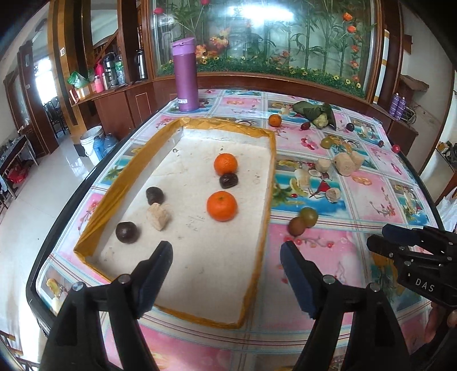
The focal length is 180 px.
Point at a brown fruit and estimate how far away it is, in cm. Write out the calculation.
Pixel: (296, 226)
Edge pixels: (288, 233), (304, 221)
Span in pixels = √((304 − 288)² + (233 − 221)²) = 20 px
Physical span ≈ 2.2 cm
Depth = focal length × physical span ÷ span in pixels = 180 × 2.2 ÷ 20 = 19.8 cm
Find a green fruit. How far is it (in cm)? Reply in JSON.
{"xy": [309, 217], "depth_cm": 19.0}
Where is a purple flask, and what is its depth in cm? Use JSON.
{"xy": [186, 75], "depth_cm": 37.7}
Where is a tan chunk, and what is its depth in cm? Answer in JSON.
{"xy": [158, 215], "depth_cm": 18.4}
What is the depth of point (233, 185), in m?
0.243
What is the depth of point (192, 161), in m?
0.284
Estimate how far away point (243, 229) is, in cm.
20.0
